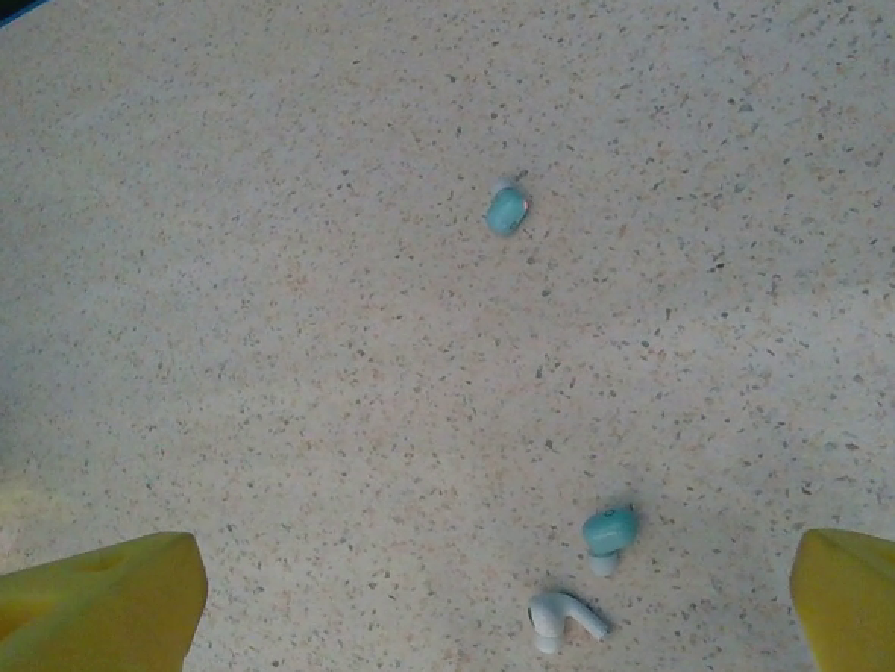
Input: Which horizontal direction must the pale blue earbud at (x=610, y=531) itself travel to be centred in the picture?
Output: Left
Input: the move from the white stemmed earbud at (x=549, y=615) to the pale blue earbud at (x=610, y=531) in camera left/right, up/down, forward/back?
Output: Right 0.023 meters, up 0.034 meters and back 0.004 meters
